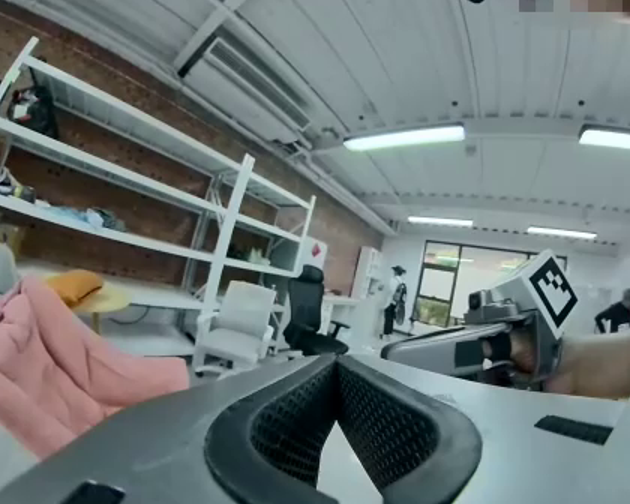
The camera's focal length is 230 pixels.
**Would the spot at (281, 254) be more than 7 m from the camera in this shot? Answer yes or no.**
No.

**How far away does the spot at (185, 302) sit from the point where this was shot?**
1.76 m.

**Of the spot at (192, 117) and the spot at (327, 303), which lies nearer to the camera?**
The spot at (192, 117).

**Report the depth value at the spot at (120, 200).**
1.71 m.

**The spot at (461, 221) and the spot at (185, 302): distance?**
4.25 m.

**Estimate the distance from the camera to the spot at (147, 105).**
1.72 m.

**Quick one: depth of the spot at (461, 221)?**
3.59 m.

